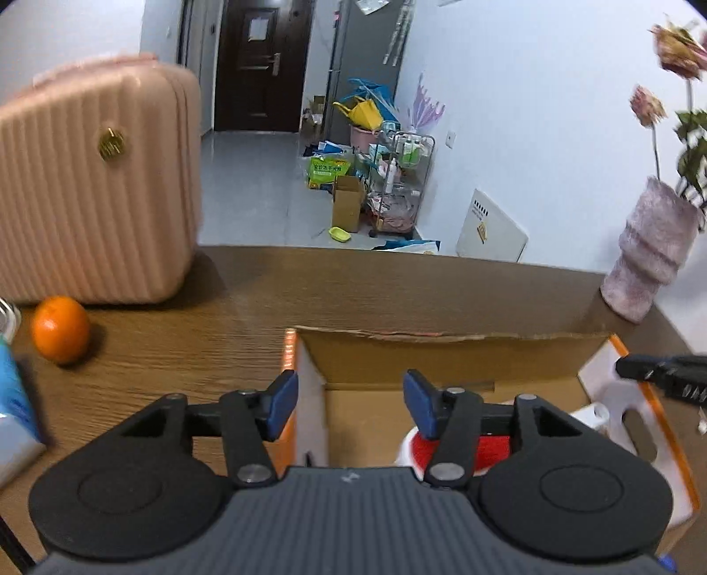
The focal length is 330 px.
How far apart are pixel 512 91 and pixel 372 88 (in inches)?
52.92

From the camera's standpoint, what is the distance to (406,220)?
79.05 inches

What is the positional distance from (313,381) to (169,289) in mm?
176

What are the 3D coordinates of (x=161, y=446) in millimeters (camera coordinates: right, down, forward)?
(-44, 35, 61)

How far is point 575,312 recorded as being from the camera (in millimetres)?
416

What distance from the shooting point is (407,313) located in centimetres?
35.9

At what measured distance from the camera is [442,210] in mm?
1665

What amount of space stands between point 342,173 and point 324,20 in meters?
2.583

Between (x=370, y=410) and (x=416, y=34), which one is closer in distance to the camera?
(x=370, y=410)

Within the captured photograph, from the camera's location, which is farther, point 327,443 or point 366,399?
point 366,399

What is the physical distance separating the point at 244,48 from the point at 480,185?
3.758m

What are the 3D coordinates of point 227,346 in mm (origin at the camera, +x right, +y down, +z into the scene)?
(-114, 47, 285)

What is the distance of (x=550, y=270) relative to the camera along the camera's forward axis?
506 mm

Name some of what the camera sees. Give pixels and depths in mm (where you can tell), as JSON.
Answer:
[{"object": "open cardboard box", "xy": [442, 354], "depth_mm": 256}, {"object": "ribbed pink suitcase", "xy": [89, 194], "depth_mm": 202}, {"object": "orange", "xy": [61, 329]}]

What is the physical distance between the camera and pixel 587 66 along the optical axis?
61.8 cm

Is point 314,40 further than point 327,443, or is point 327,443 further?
point 314,40

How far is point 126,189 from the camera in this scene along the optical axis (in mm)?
212

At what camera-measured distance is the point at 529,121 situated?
95.3cm
